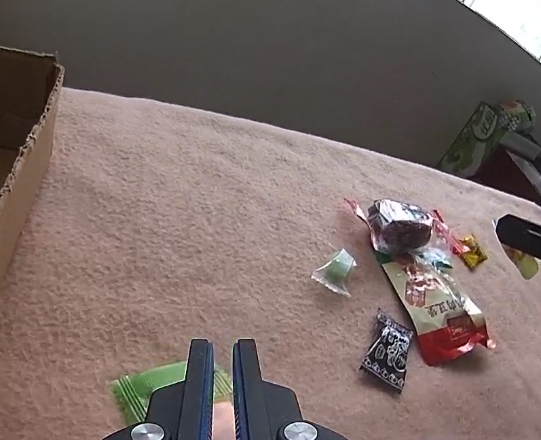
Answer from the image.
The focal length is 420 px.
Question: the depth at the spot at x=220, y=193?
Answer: 26.3 centimetres

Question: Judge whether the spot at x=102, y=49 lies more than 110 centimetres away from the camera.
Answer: No

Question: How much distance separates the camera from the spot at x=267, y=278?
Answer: 22.8 centimetres

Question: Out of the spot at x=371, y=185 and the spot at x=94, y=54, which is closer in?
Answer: The spot at x=371, y=185

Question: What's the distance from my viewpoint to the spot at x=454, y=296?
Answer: 26.8 centimetres

